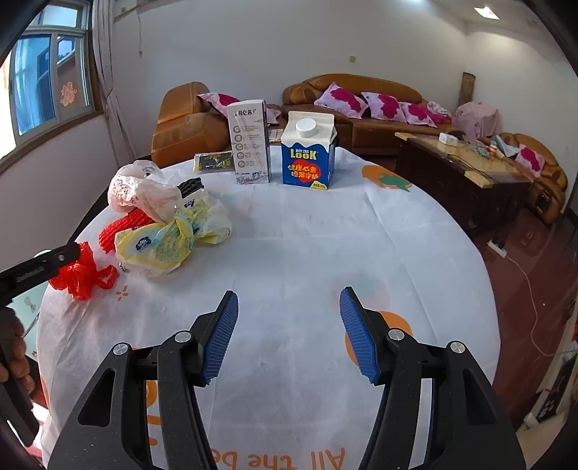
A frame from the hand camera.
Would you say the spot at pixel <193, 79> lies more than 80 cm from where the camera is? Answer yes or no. Yes
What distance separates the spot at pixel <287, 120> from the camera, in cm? 186.4 cm
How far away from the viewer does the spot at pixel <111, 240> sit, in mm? 209 mm
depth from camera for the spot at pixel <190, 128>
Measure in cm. 104.8 cm
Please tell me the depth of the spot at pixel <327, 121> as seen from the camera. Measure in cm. 28.5 cm
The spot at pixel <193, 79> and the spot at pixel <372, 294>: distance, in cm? 269.1 cm
